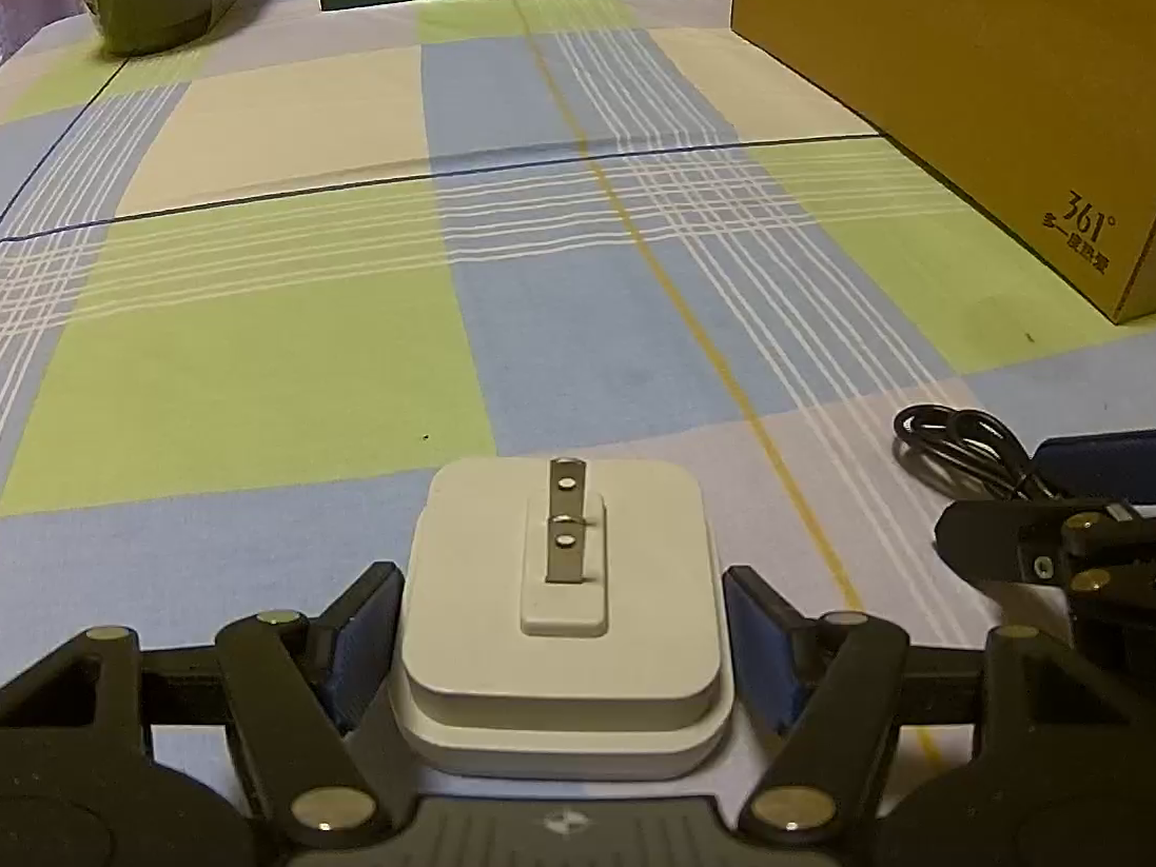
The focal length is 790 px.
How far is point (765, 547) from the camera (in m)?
0.18
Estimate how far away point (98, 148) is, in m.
0.36
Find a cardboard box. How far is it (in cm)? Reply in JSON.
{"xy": [1144, 124], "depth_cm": 21.1}
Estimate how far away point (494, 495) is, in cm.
14.9
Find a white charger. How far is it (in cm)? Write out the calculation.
Pixel: (565, 618)
Edges: (400, 618), (723, 618)
Size in pixels = 723 - 400 = 323 px
Physical size ≈ 5.5 cm
Distance = focal length · physical size / size in pixels = 790 · 5.5 / 323 = 13.5 cm
